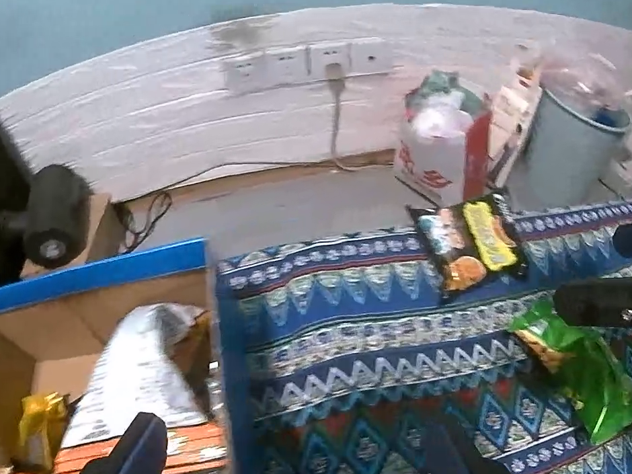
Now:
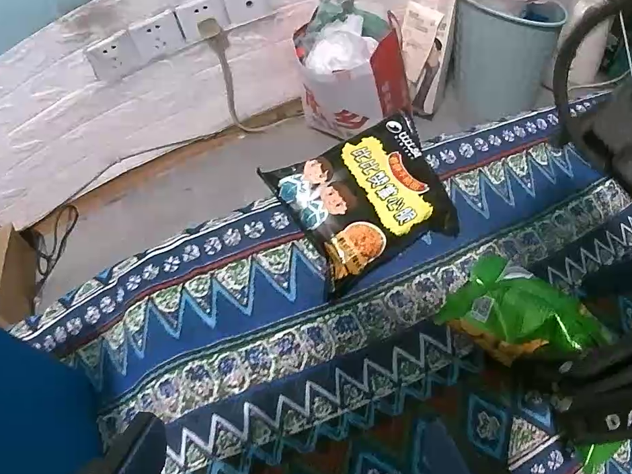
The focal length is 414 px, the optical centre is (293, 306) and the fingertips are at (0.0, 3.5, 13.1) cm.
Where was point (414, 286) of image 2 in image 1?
[493, 308]
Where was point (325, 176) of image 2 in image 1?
[452, 221]
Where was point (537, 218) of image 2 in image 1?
[579, 281]
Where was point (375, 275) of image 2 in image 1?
[469, 295]
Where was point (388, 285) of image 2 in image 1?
[476, 304]
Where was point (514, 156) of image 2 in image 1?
[570, 235]
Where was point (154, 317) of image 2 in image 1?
[318, 287]
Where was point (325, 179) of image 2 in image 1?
[452, 223]
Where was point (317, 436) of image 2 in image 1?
[422, 389]
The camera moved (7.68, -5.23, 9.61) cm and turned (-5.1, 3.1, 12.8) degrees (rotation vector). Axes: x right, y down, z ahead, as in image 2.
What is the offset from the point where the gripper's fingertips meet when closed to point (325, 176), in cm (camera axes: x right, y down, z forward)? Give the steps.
Same point in image 1: (452, 221)
Lens distortion: too large to triangulate
Depth ≈ 22.8 cm
Right of the camera ≈ 1.8 cm
Down from the camera ≈ -7.4 cm
Offset = (right, down, depth) - fingertips = (1.8, -7.4, 22.8) - (0.0, 3.5, 13.1) = (1.8, -10.9, 9.7) cm
Would the fingertips close on that exact spot? no
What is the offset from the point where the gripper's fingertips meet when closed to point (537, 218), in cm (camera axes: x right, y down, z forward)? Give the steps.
Same point in image 1: (579, 281)
Lens distortion: too large to triangulate
Depth ≈ 25.1 cm
Right of the camera ≈ 17.2 cm
Down from the camera ≈ -6.2 cm
Offset = (right, down, depth) - fingertips = (17.2, -6.2, 25.1) - (0.0, 3.5, 13.1) = (17.2, -9.7, 12.0) cm
Would the fingertips close on that exact spot? no
